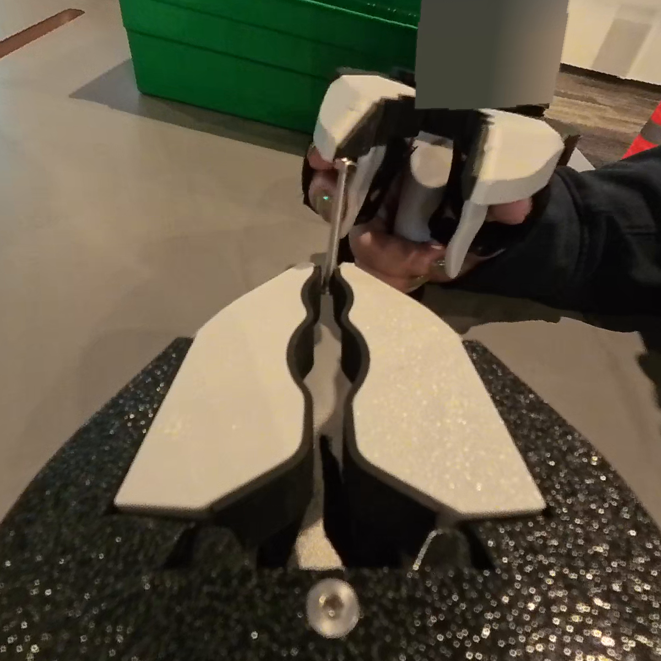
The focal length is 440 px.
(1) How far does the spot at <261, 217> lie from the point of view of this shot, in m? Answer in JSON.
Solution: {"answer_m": 0.289}
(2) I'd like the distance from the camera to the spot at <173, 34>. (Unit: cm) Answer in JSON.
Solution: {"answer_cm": 33.1}
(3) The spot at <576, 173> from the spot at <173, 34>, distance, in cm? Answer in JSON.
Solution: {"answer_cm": 31.3}
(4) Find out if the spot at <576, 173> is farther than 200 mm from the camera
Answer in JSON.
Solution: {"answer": true}
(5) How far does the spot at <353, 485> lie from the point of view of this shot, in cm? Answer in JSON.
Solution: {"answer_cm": 7.7}
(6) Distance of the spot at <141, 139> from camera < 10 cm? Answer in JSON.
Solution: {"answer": false}
